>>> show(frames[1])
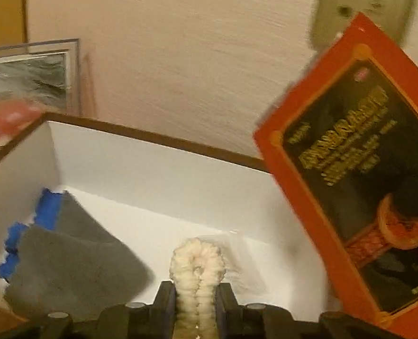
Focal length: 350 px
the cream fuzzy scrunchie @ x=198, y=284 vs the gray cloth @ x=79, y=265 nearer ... The cream fuzzy scrunchie.
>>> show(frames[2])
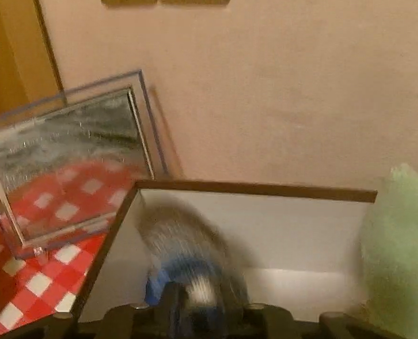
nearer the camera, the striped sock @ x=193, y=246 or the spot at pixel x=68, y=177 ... The striped sock @ x=193, y=246.
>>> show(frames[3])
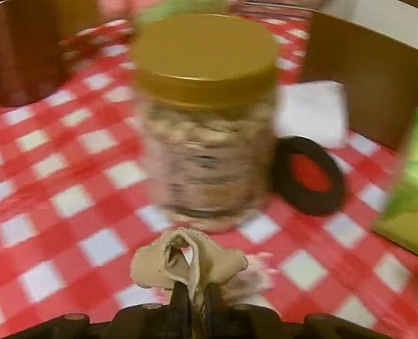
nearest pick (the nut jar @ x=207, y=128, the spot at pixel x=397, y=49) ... The nut jar @ x=207, y=128.
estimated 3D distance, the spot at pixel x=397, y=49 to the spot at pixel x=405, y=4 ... 24 centimeters.
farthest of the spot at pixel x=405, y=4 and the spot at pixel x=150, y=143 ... The spot at pixel x=405, y=4.
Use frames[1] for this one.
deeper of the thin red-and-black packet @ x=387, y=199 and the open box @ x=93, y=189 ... The open box.
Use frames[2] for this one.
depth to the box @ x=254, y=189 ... 30 centimeters.
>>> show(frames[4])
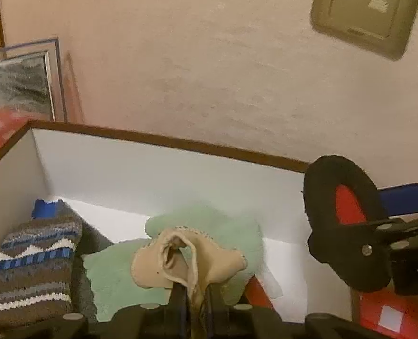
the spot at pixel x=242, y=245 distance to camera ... 34 centimeters.
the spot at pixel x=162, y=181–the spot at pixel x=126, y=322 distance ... 30 centimeters.
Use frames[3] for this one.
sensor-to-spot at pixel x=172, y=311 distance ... 11 centimeters.
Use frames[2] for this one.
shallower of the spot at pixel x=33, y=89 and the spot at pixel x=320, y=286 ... The spot at pixel x=320, y=286.
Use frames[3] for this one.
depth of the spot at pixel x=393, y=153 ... 35 centimeters.
